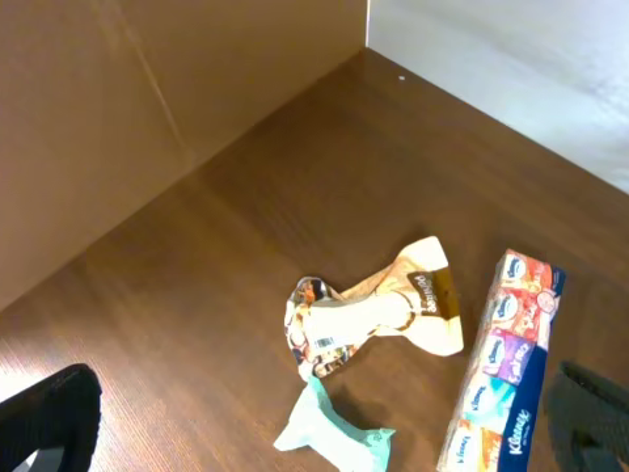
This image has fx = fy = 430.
To help a person at the camera spot the colourful tissue pack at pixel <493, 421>, should I tell them it's left or right of the teal packet at pixel <354, 447>? right
Would sliding the teal packet at pixel <354, 447> a little rightward in the image bring it nearer to the colourful tissue pack? yes
